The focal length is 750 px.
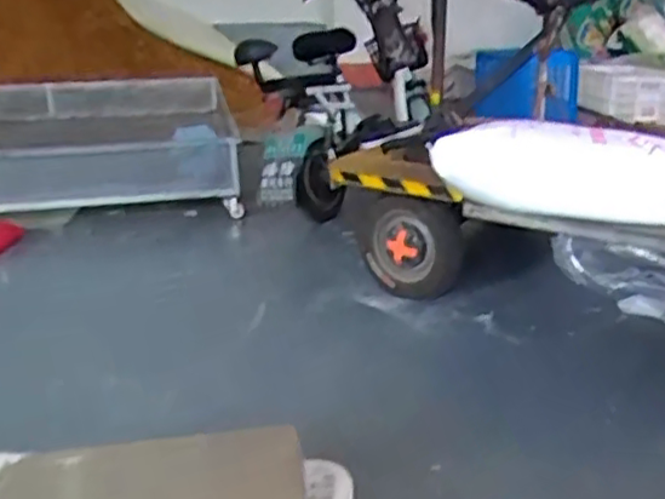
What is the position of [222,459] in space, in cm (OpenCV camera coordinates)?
(-12.8, 24.6, 88.4)

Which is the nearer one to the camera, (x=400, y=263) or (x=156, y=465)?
(x=156, y=465)

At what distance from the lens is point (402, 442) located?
1.78 meters

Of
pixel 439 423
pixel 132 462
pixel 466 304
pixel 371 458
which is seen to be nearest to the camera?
pixel 132 462

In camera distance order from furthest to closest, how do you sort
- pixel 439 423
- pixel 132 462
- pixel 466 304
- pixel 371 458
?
1. pixel 466 304
2. pixel 439 423
3. pixel 371 458
4. pixel 132 462

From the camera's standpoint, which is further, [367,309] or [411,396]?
[367,309]

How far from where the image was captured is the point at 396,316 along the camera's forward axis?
2.43 metres

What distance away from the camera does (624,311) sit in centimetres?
226.0

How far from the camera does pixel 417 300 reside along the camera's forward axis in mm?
2475

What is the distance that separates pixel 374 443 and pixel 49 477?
39.95 inches

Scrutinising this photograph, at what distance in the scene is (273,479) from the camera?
0.92 metres

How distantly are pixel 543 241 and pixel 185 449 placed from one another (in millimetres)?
1918

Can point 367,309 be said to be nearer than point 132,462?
No

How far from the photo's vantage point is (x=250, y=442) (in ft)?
2.90

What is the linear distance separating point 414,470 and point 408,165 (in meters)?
1.33

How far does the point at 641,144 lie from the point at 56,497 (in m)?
1.53

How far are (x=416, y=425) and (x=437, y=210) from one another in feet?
2.36

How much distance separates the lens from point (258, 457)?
898mm

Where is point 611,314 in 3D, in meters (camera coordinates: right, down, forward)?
(0.860, 0.200, 2.265)

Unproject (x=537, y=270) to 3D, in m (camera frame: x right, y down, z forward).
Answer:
(0.693, 0.072, 2.498)

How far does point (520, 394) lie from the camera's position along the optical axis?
1.99 m

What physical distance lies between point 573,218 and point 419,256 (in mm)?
714

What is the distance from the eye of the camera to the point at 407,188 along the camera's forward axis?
2.22m
